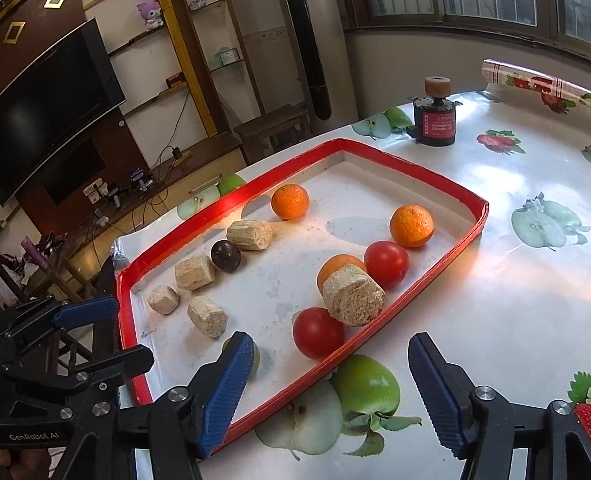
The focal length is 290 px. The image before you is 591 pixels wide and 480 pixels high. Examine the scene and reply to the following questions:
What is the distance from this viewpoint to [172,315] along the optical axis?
0.235 meters

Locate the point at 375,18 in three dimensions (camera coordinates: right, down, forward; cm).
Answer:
(49.1, -156.2, 150.3)

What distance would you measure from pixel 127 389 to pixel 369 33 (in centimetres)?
209.8

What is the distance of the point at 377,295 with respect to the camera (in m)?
0.154

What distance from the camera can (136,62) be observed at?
4.737 feet

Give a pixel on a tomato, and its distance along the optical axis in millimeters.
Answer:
[319, 331], 160 millimeters

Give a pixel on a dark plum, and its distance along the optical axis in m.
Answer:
(225, 255), 0.243 m

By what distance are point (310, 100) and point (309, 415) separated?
2.022 m

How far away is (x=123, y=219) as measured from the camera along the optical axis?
1.534 metres

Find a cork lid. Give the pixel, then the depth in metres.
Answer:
(438, 86), 0.282 metres

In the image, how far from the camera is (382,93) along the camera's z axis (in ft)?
5.746

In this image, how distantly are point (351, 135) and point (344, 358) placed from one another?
0.304 meters

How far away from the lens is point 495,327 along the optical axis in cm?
15.1

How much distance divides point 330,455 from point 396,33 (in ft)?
6.310

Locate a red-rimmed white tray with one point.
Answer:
[413,281]

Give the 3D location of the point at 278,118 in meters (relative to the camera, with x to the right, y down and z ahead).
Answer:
(-0.109, -0.680, 1.508)

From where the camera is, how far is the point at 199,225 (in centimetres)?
29.1

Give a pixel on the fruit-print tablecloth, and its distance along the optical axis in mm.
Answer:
[555,267], 161 mm

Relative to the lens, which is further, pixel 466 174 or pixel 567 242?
pixel 466 174

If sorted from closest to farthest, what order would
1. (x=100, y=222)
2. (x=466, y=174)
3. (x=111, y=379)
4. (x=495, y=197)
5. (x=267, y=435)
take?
1. (x=111, y=379)
2. (x=267, y=435)
3. (x=495, y=197)
4. (x=466, y=174)
5. (x=100, y=222)

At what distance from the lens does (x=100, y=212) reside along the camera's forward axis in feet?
5.072
